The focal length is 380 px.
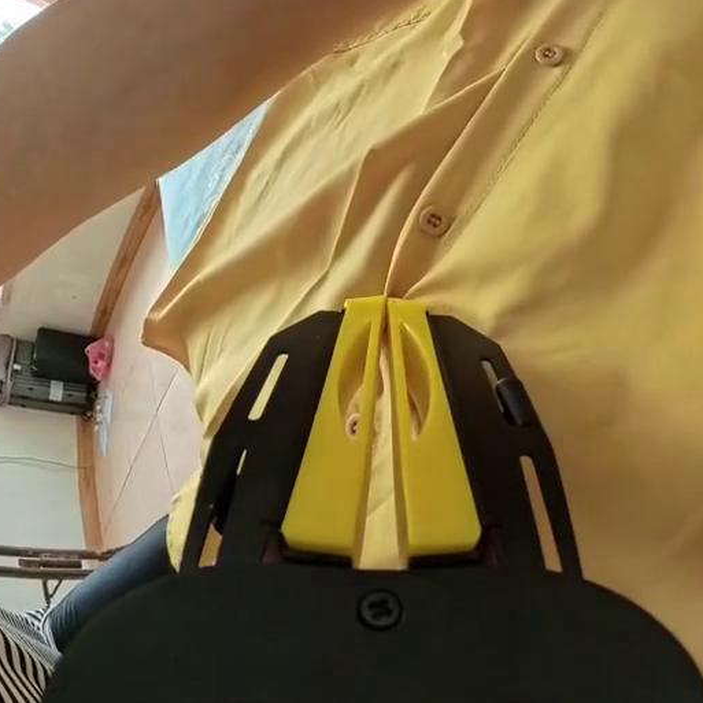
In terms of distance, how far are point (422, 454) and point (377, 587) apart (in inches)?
1.20

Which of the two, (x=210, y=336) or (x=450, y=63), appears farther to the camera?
(x=210, y=336)

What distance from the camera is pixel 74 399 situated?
3333 mm

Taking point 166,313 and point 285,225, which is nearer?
point 285,225

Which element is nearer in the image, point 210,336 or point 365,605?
point 365,605

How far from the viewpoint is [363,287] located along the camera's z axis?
0.196m

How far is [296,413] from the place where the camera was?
8.4 centimetres

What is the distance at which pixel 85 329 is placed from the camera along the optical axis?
136.19 inches

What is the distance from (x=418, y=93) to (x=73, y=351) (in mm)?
4158

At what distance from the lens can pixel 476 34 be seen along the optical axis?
0.548 ft

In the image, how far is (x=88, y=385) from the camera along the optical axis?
3.419m

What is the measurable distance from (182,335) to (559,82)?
362 mm

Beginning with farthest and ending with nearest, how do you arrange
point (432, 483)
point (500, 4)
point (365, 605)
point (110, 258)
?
1. point (110, 258)
2. point (500, 4)
3. point (432, 483)
4. point (365, 605)

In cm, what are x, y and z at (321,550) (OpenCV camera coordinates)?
(-0.6, 3.4, 6.2)

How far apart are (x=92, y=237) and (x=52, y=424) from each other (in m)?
1.894

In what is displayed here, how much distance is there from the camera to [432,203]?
16.6cm

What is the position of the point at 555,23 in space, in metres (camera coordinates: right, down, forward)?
(0.101, -0.164, 0.131)

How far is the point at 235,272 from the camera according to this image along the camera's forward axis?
0.934 ft

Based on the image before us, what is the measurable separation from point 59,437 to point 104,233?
2036 millimetres

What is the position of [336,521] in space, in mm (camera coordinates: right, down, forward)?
(-3, 30, 66)

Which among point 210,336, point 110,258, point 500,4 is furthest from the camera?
point 110,258

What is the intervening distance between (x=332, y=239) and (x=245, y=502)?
7.04 inches

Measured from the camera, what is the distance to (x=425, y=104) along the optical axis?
18.9 cm
